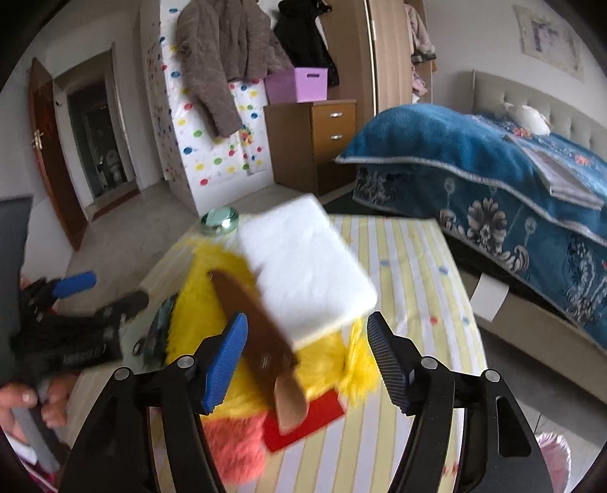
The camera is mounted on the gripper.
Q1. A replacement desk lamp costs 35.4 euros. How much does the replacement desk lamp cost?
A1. The replacement desk lamp costs 35.4 euros.

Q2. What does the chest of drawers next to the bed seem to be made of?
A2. It seems to be made of brown wood or a wood-look board.

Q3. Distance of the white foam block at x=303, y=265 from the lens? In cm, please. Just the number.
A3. 14.8

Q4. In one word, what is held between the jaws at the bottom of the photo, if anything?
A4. Nothing

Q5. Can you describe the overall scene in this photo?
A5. This is a bedroom with a bed, a chest of drawers and some jackets hanging up by a dotted wall. In the foreground, a table with a striped cover holds a cluster of assorted items, with black gripper jaws in front of it. An open door on the left leads out of the room.

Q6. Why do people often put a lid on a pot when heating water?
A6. A lid keeps the heat in, so the water boils sooner.

